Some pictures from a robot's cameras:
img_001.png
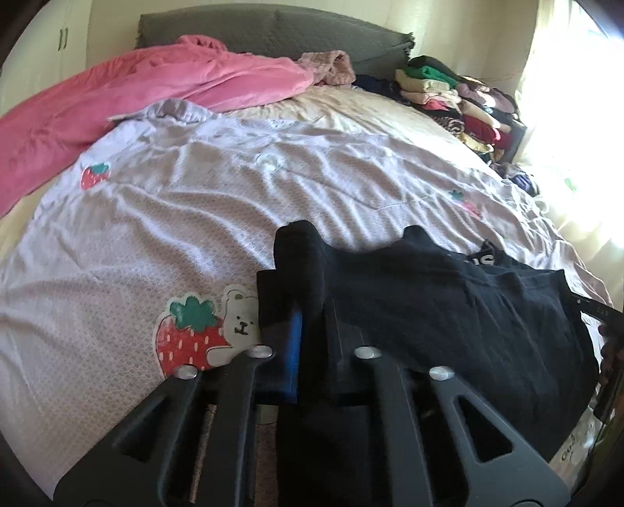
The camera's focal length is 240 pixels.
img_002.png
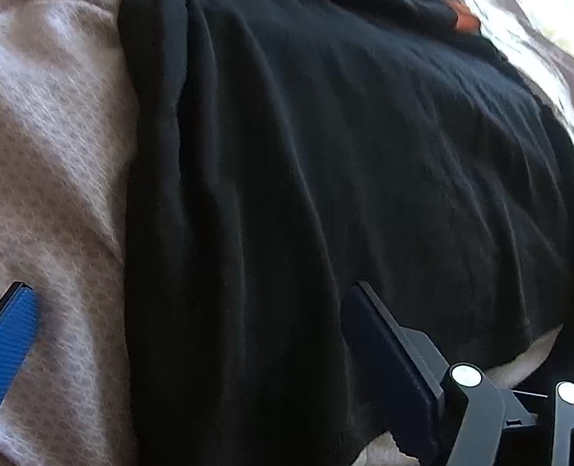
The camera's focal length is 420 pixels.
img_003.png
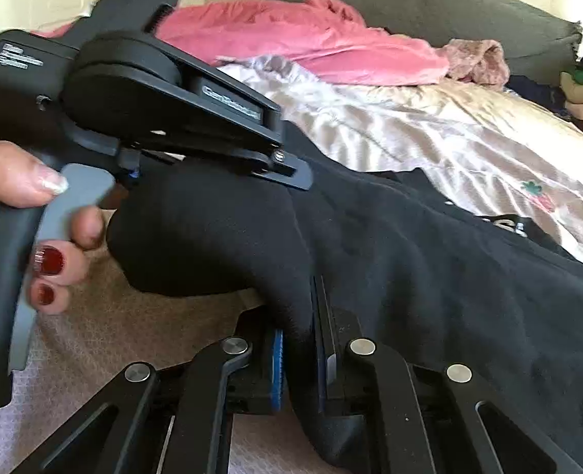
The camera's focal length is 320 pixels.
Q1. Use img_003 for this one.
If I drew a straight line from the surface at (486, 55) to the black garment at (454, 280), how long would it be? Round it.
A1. 159 cm.

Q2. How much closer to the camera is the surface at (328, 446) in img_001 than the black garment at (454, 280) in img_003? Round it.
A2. 8 cm.

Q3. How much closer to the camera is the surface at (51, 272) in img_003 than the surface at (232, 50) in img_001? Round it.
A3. 110 cm.

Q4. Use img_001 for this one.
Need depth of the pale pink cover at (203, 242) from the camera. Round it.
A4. 17 cm.

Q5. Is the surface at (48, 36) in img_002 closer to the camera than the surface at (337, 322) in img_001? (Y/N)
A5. N.

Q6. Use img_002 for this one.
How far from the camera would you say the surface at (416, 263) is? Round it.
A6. 19 cm.

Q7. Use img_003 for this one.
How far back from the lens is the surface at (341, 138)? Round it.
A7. 35 cm.

